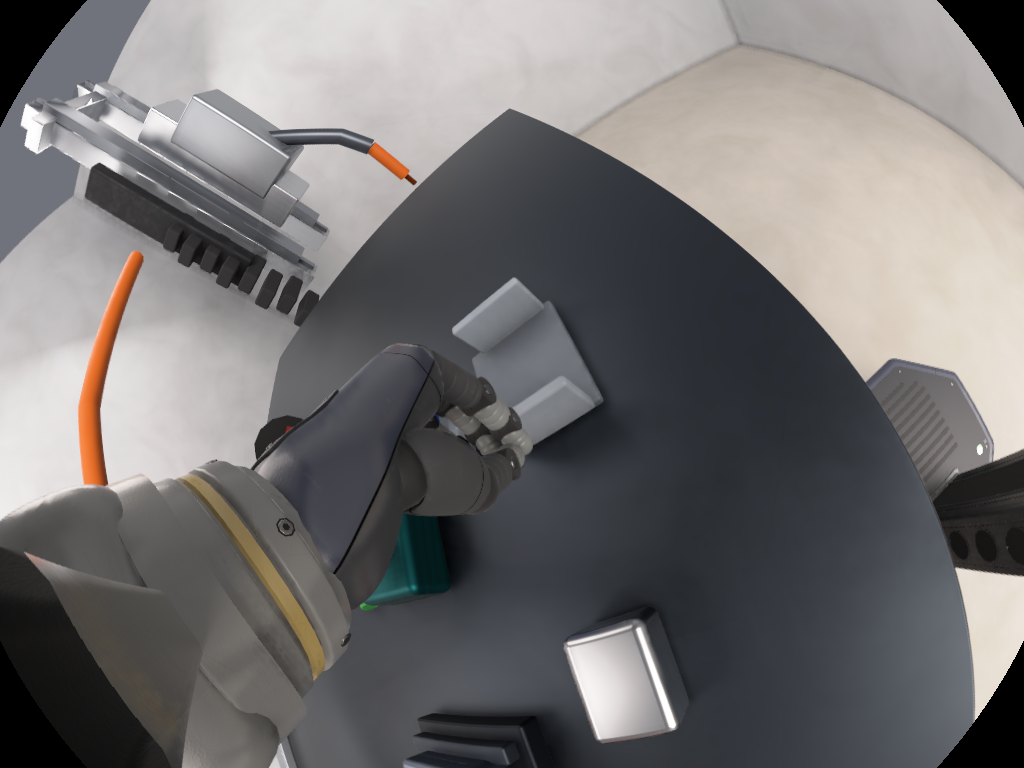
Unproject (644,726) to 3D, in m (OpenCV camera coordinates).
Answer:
(0.080, 0.206, 0.123)

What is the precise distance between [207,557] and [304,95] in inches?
91.72

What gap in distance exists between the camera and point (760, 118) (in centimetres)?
105.6

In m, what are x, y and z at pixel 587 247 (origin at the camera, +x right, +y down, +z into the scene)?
(0.083, -0.151, 0.355)

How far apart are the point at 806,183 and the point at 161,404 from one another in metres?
3.226

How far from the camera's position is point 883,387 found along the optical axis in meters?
0.430

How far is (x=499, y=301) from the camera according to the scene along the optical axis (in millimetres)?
324

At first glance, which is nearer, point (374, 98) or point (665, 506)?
point (665, 506)

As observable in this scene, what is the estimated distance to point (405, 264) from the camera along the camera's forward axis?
635 millimetres

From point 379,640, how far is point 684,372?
45.3 cm

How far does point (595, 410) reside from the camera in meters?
0.282

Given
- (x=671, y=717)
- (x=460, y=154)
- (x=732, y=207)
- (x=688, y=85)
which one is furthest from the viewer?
(x=688, y=85)

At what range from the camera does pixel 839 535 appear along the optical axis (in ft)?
0.438

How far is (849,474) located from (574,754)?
29.7cm

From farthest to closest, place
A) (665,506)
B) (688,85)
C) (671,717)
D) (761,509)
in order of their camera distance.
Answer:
1. (688,85)
2. (665,506)
3. (761,509)
4. (671,717)

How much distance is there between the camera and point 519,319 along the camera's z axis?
35.0 cm

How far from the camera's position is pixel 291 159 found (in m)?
0.919

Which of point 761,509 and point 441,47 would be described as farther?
point 441,47

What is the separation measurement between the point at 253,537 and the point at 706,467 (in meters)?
0.248

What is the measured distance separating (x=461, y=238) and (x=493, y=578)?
0.494 meters

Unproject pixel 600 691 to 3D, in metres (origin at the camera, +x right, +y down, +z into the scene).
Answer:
(0.055, 0.191, 0.149)

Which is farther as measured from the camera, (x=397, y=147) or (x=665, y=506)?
(x=397, y=147)

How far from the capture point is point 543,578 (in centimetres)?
25.1
